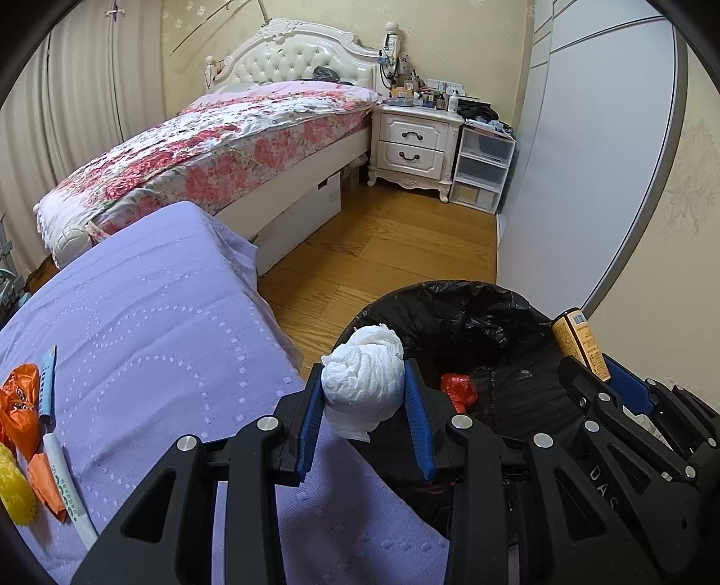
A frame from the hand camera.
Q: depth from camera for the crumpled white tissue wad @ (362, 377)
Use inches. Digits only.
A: 3.9
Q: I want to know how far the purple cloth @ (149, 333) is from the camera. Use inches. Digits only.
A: 5.9
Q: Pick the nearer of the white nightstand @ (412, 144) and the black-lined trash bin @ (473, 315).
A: black-lined trash bin
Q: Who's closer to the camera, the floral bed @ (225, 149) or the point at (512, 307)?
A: point at (512, 307)
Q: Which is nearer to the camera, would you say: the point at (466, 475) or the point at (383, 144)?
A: point at (466, 475)
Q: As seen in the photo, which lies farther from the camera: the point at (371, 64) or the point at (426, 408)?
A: point at (371, 64)
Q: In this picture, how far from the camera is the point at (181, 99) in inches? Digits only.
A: 74.9
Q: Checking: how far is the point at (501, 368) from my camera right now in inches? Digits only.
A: 12.4
